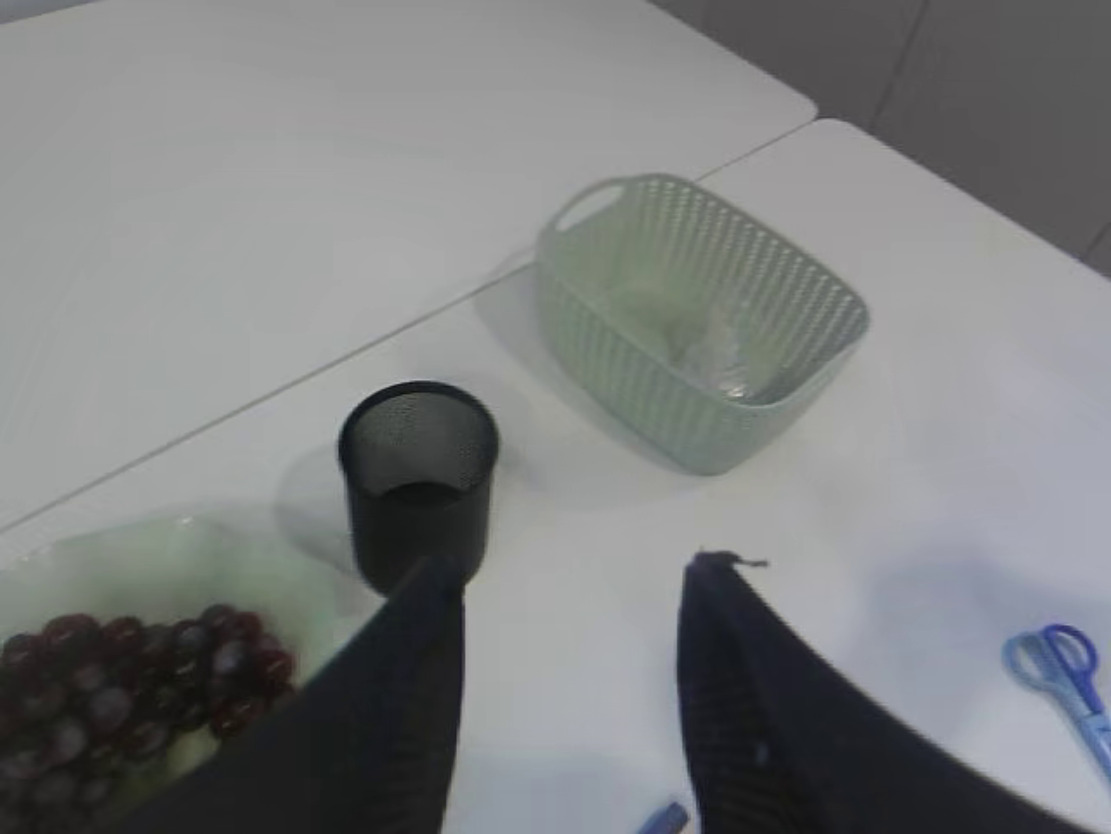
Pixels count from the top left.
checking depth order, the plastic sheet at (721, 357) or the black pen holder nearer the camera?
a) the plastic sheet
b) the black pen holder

b)

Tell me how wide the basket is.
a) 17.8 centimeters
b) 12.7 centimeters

a)

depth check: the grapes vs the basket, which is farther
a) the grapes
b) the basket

b)

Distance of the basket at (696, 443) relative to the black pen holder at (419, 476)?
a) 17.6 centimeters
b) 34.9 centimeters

a)

